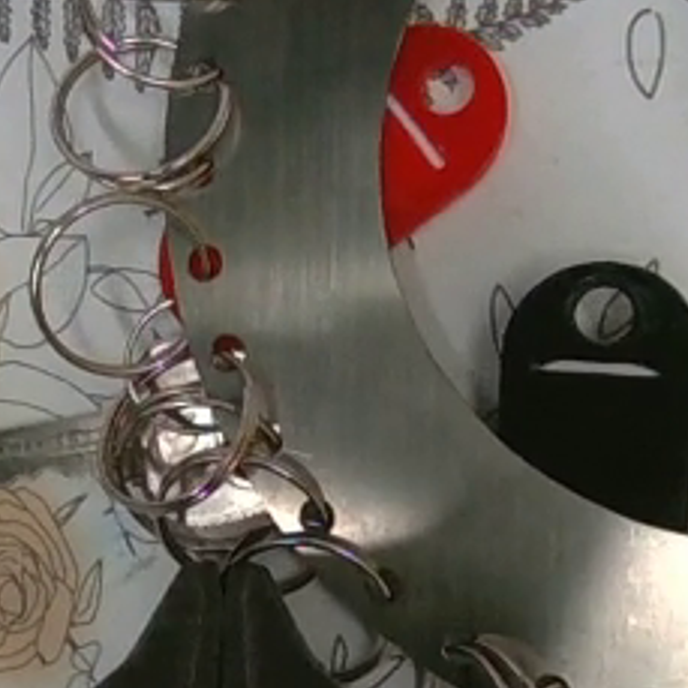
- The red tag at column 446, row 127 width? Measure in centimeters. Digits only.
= 1.3
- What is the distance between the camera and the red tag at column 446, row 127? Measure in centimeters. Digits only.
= 14.0
